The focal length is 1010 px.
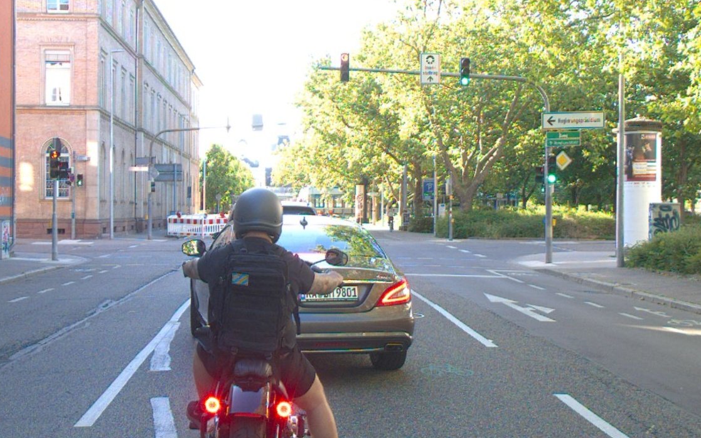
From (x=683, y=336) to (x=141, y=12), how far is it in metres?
51.4

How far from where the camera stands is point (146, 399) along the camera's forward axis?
8.17 m

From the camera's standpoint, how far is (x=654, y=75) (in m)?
53.4

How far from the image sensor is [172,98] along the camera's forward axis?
7571 cm

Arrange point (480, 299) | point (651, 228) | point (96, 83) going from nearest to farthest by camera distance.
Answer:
point (480, 299), point (651, 228), point (96, 83)

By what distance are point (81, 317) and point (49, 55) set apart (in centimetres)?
3571

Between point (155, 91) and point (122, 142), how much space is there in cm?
1209

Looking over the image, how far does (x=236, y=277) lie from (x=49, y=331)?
8872mm

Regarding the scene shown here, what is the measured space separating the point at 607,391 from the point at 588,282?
15054 mm

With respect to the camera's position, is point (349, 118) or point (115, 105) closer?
point (115, 105)

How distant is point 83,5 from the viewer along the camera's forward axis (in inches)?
1871

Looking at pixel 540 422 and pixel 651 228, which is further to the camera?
pixel 651 228

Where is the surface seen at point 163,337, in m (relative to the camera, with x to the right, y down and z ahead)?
(-2.27, 1.37, 12.18)

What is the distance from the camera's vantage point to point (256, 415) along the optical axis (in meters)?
4.55

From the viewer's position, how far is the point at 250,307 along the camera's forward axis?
15.7 ft

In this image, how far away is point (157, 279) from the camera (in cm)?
2232

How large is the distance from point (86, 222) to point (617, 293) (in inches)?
1271

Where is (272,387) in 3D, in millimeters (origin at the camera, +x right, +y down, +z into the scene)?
(-365, 743, 4685)

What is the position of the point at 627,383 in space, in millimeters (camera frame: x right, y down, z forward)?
(2522, 1425, 9398)

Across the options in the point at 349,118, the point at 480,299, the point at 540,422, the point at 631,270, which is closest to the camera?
the point at 540,422

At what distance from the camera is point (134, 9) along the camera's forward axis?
2313 inches

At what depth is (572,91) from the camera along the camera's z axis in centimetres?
5019

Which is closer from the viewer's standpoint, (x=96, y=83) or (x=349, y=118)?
(x=96, y=83)
